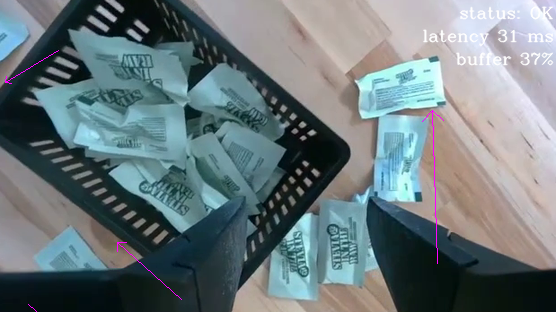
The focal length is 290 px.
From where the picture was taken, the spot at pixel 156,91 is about 0.175 m away.
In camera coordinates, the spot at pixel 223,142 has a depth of 0.176 m.
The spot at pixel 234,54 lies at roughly 0.150 m from the camera.
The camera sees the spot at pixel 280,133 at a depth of 0.185 m.
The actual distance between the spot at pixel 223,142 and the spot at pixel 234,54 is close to 0.052 m.
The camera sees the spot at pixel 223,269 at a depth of 0.077 m.
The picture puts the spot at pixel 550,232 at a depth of 0.212 m.
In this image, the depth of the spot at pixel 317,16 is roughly 0.200 m.
